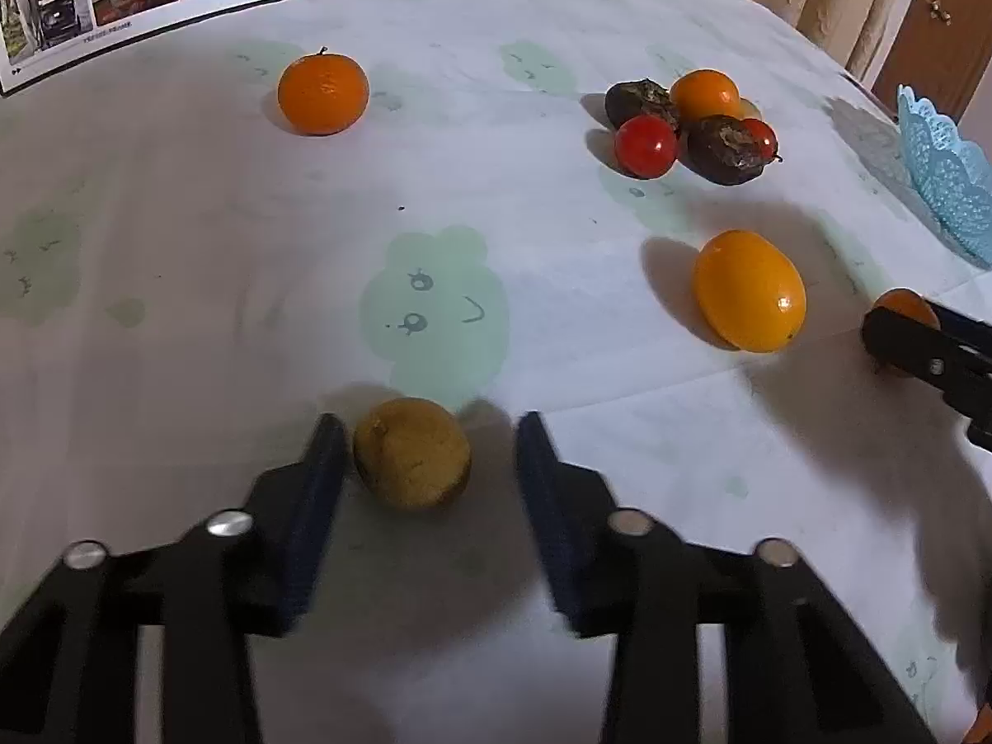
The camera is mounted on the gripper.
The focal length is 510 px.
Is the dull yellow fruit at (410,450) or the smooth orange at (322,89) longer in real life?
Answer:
the smooth orange
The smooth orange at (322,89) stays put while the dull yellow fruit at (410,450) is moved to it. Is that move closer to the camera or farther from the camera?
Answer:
farther
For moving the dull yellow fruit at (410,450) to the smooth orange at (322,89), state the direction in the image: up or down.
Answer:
up
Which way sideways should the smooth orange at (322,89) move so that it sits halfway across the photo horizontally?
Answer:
right
